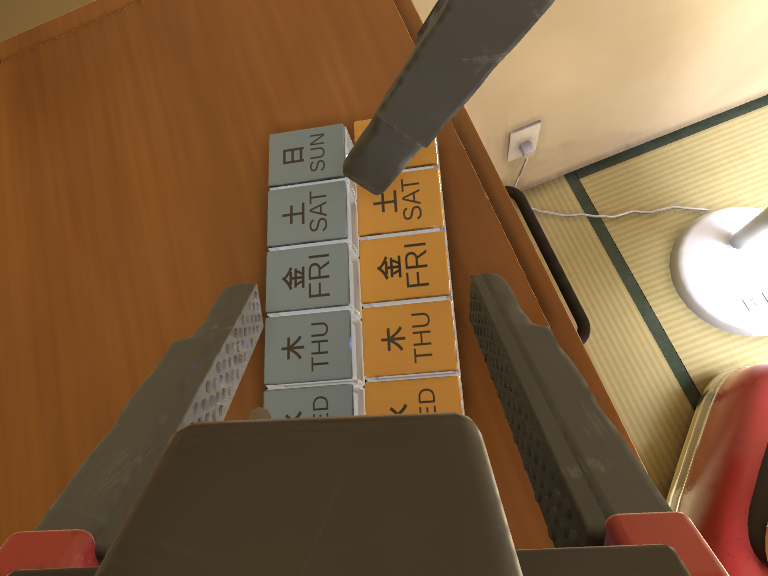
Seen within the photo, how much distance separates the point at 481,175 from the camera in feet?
0.900

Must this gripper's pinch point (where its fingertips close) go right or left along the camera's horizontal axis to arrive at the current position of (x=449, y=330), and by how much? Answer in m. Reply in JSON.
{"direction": "right", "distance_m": 0.034}

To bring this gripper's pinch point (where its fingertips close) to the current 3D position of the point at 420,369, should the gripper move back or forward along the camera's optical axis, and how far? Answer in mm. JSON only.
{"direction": "forward", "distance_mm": 33}

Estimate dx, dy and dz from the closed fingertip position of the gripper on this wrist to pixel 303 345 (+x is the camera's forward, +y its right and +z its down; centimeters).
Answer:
(4.4, -2.8, 2.0)

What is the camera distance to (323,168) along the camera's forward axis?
23.8 centimetres

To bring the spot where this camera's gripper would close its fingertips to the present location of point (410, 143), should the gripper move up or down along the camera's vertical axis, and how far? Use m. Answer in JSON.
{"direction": "up", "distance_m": 0.048}

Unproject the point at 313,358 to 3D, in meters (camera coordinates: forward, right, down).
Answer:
(0.211, -0.030, 0.030)

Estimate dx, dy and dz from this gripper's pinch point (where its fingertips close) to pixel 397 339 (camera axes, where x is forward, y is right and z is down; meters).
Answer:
(0.038, 0.012, 0.017)

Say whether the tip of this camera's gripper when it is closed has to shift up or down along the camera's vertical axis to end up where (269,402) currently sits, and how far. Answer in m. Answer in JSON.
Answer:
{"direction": "down", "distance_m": 0.044}

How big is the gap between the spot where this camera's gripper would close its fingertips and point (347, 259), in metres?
0.057

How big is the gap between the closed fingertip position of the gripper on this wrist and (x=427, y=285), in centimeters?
5.0

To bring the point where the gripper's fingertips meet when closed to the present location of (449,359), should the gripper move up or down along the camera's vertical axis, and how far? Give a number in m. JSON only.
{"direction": "down", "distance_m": 0.025}

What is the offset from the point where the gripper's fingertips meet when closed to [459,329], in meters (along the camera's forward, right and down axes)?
(0.061, 0.041, 0.015)

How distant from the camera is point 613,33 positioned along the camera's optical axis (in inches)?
34.06

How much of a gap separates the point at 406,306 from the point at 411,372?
1.11 inches

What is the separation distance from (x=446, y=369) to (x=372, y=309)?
4.1 centimetres

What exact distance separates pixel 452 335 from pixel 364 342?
37mm

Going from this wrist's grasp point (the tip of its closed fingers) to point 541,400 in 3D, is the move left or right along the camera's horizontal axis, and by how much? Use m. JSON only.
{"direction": "right", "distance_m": 0.039}

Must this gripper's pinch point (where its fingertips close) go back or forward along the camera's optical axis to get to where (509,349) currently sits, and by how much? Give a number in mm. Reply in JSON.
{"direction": "back", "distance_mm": 48}

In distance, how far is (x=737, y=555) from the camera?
32.02 inches
